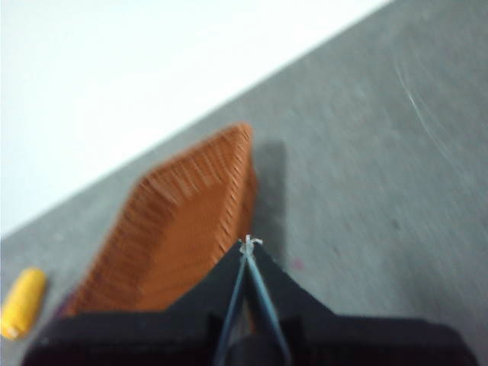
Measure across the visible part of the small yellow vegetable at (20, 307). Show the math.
Real size ≈ 12.2 cm
Opposite edges: (8, 338), (36, 268)
Size in the image = √((36 − 8)² + (338 − 268)²) = 75 px
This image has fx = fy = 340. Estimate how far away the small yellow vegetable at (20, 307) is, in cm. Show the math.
Depth = focal length × real size ÷ size in the image = 340 × 12.2 ÷ 75 = 55.3 cm
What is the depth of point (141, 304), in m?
0.36
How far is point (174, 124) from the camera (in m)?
0.77
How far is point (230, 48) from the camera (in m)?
0.68
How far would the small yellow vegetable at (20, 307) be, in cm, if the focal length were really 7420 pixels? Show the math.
Depth = focal length × real size ÷ size in the image = 7420 × 12.2 ÷ 75 = 1207.0 cm
